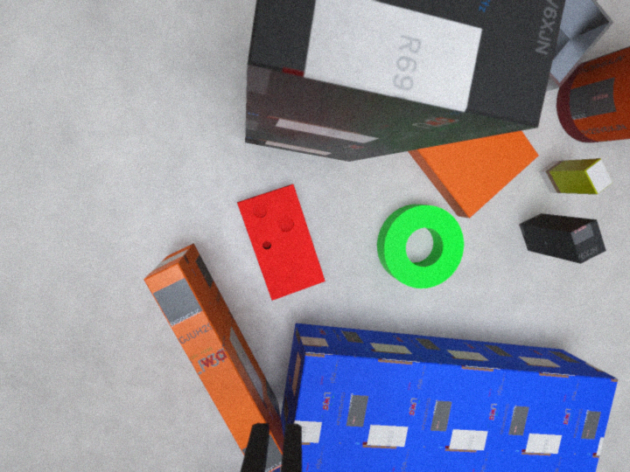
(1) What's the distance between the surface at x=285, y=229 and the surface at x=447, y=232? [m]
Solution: 0.130
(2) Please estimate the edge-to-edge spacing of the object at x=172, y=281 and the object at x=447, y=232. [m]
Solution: 0.128
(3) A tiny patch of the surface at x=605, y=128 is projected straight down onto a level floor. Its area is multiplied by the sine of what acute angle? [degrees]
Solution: 0
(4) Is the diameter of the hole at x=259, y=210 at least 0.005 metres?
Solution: yes
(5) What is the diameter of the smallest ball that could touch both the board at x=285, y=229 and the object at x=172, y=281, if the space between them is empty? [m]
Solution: 0.034
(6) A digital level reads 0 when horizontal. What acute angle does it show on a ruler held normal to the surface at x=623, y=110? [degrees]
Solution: 0
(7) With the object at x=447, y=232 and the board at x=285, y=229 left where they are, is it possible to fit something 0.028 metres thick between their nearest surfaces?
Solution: yes
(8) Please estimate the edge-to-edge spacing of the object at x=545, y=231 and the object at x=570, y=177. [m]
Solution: 0.020
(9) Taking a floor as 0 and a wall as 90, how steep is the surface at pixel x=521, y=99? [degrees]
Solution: 0
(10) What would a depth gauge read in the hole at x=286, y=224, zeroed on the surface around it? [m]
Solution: 0.005
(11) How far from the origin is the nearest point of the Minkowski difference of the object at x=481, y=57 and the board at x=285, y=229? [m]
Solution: 0.025
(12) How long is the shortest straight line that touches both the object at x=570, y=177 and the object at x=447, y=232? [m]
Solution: 0.093
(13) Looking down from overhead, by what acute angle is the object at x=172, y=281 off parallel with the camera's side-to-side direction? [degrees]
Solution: 65
